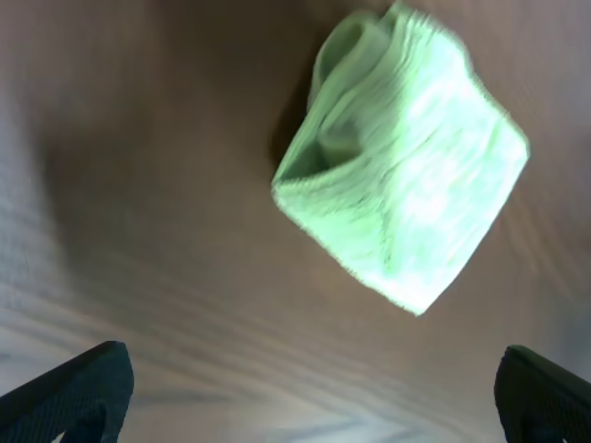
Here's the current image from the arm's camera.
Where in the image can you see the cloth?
(405, 209)
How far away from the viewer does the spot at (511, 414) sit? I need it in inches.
Around 3.4 in.
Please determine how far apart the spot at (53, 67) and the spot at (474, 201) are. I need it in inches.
Around 8.3 in.
